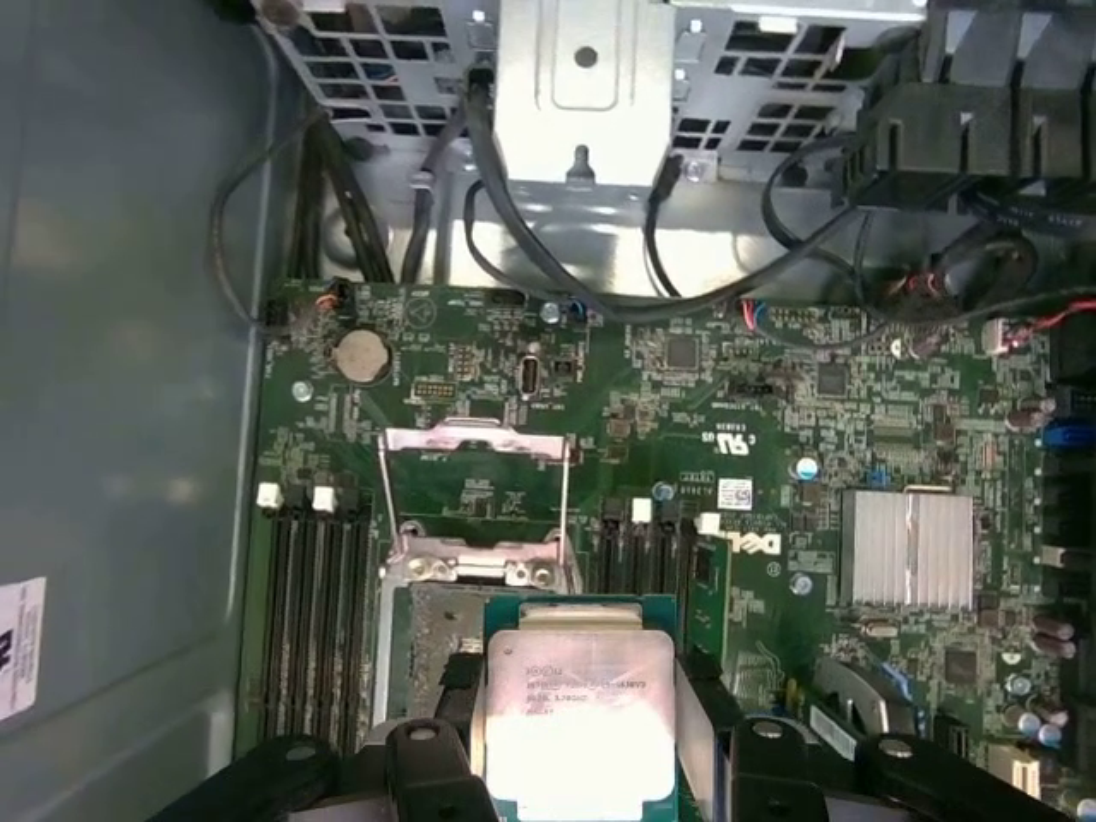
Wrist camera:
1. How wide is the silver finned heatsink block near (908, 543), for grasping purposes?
4.7 centimeters
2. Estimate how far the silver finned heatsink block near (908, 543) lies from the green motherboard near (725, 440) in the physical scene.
7.5 centimeters
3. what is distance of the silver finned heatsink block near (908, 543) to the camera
24.7 centimeters
